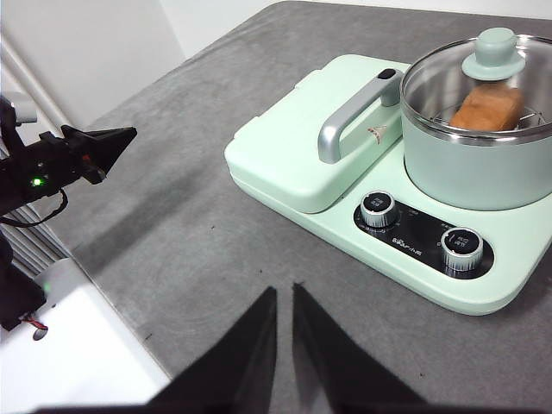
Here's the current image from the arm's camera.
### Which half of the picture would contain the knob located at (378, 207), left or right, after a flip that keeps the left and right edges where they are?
right

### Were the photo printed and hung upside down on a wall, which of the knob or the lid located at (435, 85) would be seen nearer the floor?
the lid

